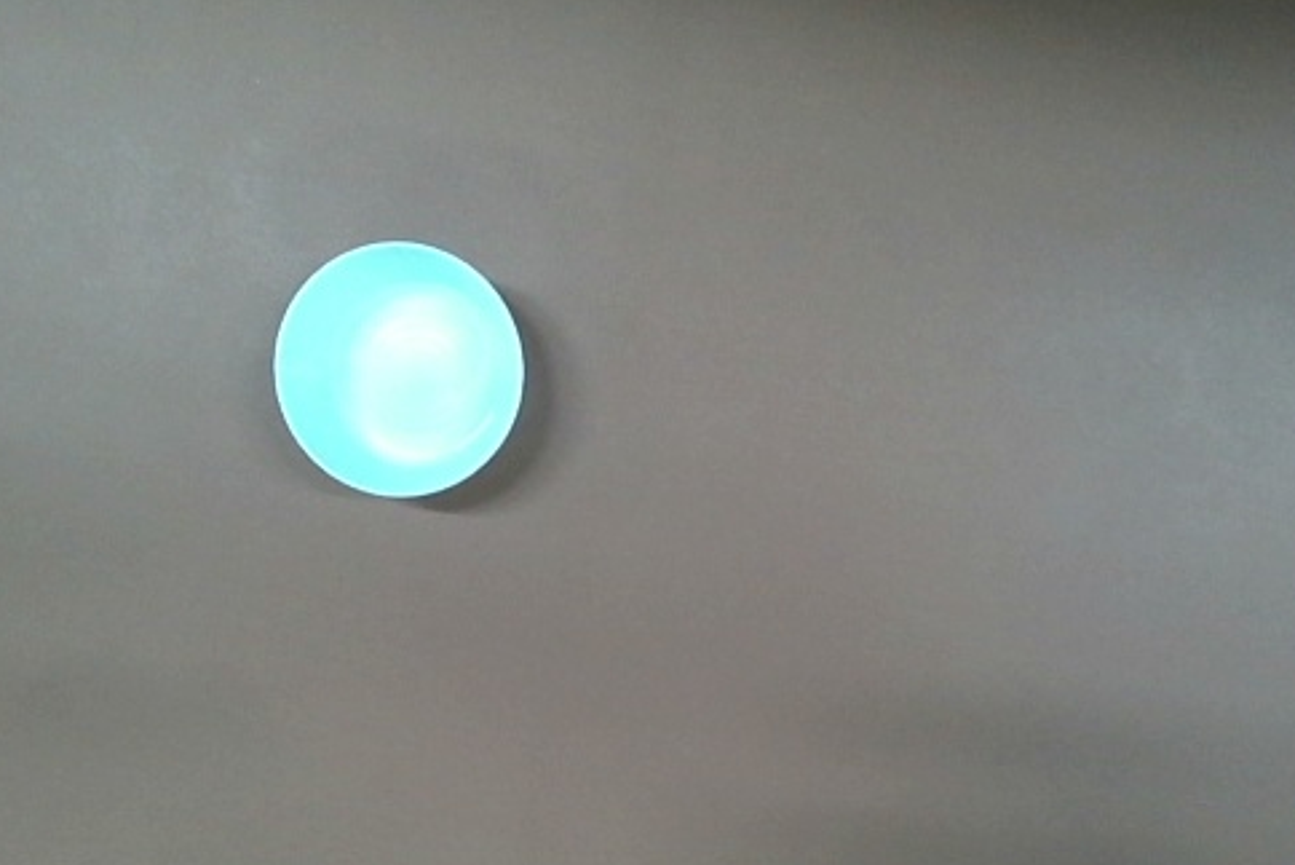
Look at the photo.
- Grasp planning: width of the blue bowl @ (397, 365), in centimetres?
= 12.2
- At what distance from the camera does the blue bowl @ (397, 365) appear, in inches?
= 20.9
